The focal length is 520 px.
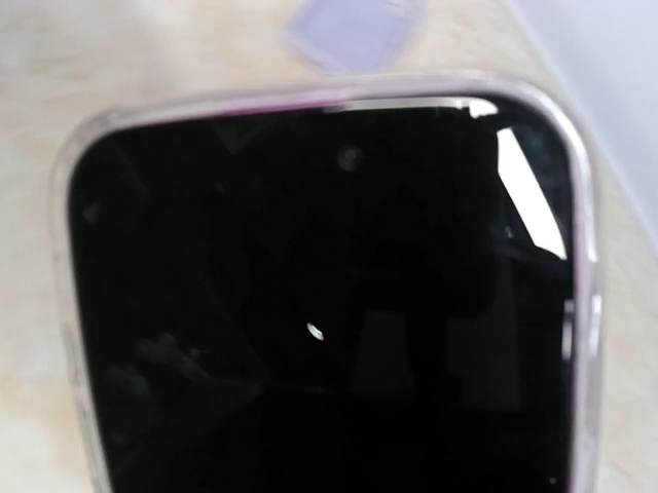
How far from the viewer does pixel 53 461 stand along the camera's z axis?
0.188 metres

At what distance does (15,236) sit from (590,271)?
41.0cm

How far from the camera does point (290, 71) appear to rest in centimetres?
32.5

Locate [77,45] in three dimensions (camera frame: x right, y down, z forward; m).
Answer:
(-0.135, -0.110, 0.261)

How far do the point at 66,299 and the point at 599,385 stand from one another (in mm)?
357

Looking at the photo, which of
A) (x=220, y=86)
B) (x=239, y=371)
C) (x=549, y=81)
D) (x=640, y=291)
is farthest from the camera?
(x=549, y=81)

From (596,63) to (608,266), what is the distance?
0.727 feet

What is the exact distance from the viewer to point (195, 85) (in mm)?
287

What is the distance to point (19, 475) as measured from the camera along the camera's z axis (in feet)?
0.590

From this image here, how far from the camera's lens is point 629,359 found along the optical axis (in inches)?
15.14

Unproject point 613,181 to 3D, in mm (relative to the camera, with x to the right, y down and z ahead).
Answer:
(284, -64, 473)

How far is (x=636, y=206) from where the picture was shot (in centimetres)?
48.3

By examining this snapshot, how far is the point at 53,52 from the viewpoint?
252 millimetres

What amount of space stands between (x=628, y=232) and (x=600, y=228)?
4.9 cm

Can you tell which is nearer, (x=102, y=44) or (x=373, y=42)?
(x=102, y=44)

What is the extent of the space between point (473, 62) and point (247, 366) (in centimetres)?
42.4

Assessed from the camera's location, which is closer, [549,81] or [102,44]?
[102,44]

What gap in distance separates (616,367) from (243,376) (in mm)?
392

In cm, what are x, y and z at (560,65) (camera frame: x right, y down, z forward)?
(25.4, -19.5, 51.7)

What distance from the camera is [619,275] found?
419 millimetres

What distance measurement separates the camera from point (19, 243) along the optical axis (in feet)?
0.696

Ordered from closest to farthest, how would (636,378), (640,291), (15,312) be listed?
(15,312) → (636,378) → (640,291)
